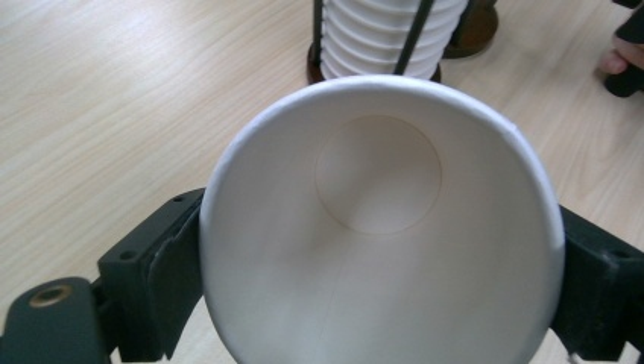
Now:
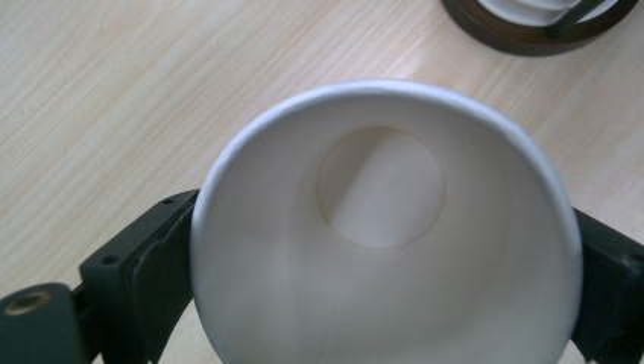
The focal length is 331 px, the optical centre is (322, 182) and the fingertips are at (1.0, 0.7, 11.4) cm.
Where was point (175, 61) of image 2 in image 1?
[94, 118]
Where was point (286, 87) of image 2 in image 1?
[196, 133]
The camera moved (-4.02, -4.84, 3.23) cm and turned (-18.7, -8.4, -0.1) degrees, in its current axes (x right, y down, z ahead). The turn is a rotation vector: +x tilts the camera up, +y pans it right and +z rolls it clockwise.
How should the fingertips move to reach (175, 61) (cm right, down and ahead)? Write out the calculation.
In image 1: (94, 118)
Lens distortion: small
Corrected for the turn = (94, 118) rotated by (18.7, 8.4, 0.1) degrees = (138, 5)
Shift in y = 5 - 61 = -56 px
Pixels from centre = 5 - 182 = -177 px
Depth = (focal length * move down - pixels from centre * move ahead) / shift = (331 * (-4.84) - (-177) * 3.23) / (-56) = (-1602.04 - (-571.71)) / (-56) = -1030.33 / (-56) = 18.4 cm
Right of the camera = (x - centre x) * depth / focal length = (175 - 322) * 18.4 / 331 = -8.2 cm
Down from the camera = (y - centre y) * depth / focal length = (61 - 182) * 18.4 / 331 = -6.7 cm
From the fingertips = (right, down, depth) - fingertips = (-8.2, -6.7, 18.4) - (1.0, 0.7, 11.4) = (-9.2, -7.4, 7.0) cm
Between the fingers? no
